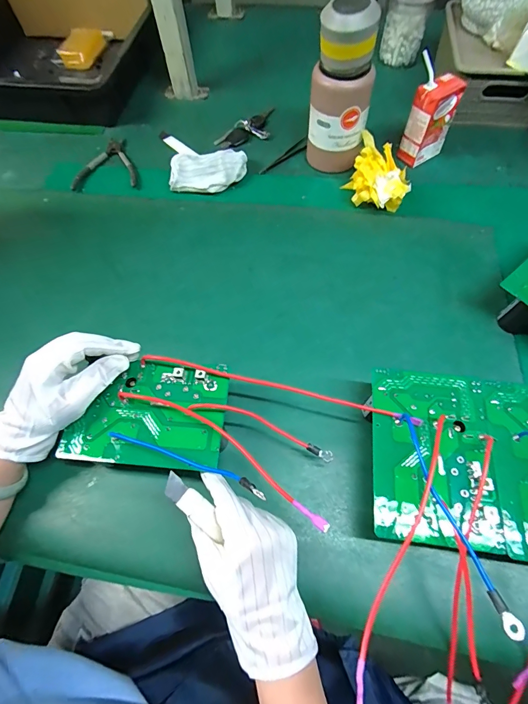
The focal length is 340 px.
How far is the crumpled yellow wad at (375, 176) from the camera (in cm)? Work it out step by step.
Edges: (389, 142), (366, 203)
Real size ≈ 10.2 cm
Size in the image = sqrt((389 - 366)^2 + (203 - 142)^2) = 65 px
Depth = focal length * real size / size in the image = 340 * 10.2 / 65 = 53.4 cm
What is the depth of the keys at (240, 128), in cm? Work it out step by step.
Edges: (214, 145), (273, 108)
Real size ≈ 12.9 cm
Size in the image = sqrt((273 - 214)^2 + (145 - 108)^2) = 70 px
Depth = focal length * real size / size in the image = 340 * 12.9 / 70 = 62.7 cm
